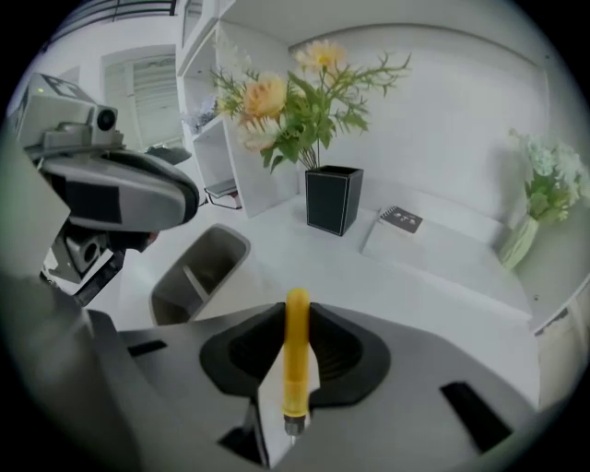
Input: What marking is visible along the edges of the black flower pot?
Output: Thin, light-coloured lines.
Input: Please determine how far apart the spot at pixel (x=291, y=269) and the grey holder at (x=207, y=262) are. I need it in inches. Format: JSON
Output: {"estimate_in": 4.8}
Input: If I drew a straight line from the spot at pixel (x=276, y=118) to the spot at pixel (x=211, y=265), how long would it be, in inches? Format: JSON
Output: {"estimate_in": 7.3}
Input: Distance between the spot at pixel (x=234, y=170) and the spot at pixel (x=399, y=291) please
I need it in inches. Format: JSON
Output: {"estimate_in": 15.5}
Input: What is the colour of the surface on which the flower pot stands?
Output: The flower pot stands on a white surface.
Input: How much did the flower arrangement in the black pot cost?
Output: The price of the flower arrangement cannot be determined from the photo.
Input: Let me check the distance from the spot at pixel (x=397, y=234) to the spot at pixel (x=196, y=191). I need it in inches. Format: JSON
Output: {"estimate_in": 12.2}
